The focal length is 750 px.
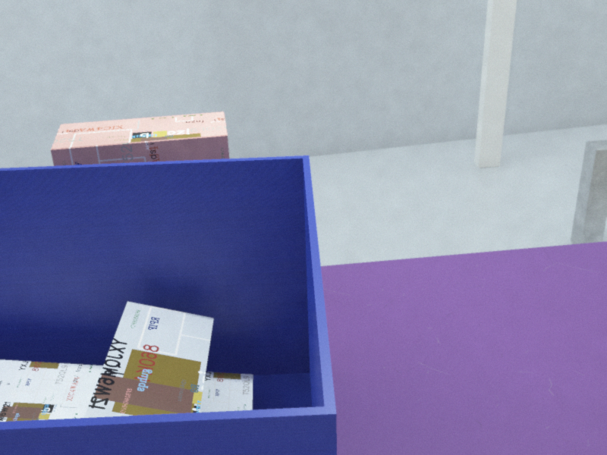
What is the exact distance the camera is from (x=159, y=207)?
0.614 metres

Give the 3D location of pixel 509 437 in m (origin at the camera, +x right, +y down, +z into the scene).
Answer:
(0.171, 0.175, 0.625)

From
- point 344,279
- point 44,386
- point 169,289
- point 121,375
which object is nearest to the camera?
point 121,375

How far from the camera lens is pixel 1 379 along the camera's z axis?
0.612 meters

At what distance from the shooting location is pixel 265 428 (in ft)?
1.119

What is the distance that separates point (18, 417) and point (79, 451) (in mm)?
265

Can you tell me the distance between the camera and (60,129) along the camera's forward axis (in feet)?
2.273

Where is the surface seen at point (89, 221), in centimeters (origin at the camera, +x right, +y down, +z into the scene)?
(-17.6, -0.5, 61.8)

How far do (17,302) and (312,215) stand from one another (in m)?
0.301

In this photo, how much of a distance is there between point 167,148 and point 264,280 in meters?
0.145

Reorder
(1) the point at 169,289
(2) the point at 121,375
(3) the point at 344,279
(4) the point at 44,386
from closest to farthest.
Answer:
1. (2) the point at 121,375
2. (4) the point at 44,386
3. (1) the point at 169,289
4. (3) the point at 344,279

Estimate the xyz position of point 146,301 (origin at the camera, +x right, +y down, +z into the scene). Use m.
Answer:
(-0.137, 0.065, 0.657)

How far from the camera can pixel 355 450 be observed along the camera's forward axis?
61.7cm

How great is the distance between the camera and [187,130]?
68.1 cm

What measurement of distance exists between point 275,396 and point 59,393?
185mm

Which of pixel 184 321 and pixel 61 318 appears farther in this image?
pixel 61 318

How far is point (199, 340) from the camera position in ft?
1.958

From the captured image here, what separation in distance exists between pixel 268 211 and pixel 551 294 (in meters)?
0.361

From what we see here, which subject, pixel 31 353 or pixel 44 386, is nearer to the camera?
pixel 44 386

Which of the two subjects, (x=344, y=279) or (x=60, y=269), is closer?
(x=60, y=269)

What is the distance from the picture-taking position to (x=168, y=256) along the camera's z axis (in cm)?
63.7

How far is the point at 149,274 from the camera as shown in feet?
2.114

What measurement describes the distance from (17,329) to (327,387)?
1.345ft
